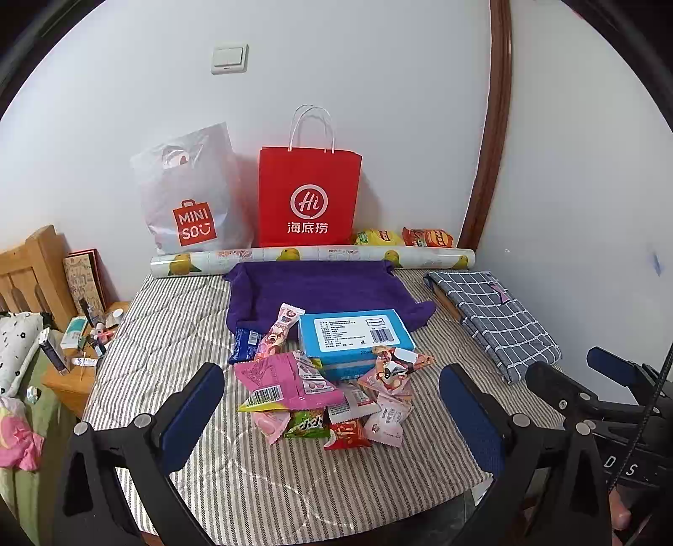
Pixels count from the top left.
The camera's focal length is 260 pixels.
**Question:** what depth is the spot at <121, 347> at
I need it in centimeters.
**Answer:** 33.3 centimetres.

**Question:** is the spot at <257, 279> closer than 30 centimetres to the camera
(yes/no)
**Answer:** No.

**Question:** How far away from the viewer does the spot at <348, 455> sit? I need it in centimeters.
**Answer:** 26.2 centimetres.

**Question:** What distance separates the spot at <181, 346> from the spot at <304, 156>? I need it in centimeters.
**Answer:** 44.1 centimetres.

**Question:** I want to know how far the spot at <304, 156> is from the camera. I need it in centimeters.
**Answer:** 49.3 centimetres.

